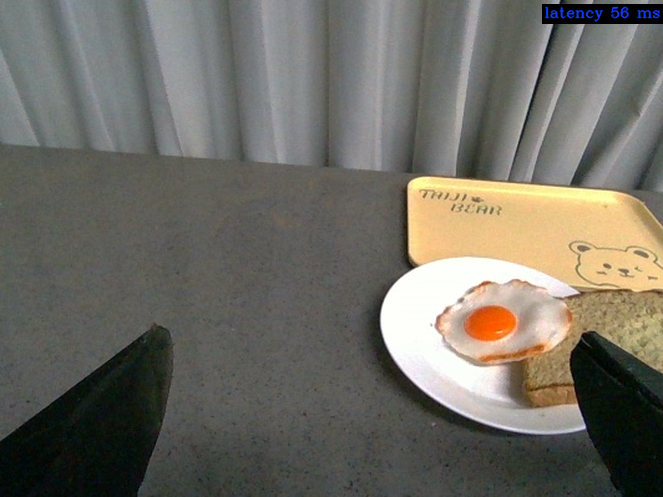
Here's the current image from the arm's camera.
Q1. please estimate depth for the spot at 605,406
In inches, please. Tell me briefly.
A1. The camera is 3.5 in from the spot at 605,406.

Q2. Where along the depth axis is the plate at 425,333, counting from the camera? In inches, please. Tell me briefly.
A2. 17.5 in from the camera.

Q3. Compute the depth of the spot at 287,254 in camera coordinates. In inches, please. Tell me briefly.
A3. It's 21.8 in away.

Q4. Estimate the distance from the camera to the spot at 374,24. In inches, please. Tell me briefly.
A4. 24.6 in or so.

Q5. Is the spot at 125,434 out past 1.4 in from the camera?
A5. yes

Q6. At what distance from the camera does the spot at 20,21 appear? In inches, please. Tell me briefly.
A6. 26.5 in.

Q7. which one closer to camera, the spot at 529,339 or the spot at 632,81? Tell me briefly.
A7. The nearer one is the spot at 529,339.

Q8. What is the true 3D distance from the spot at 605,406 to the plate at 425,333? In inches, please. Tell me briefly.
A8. Close to 14.1 in.

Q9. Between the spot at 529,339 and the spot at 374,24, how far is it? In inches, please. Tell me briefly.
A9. approx 17.2 in

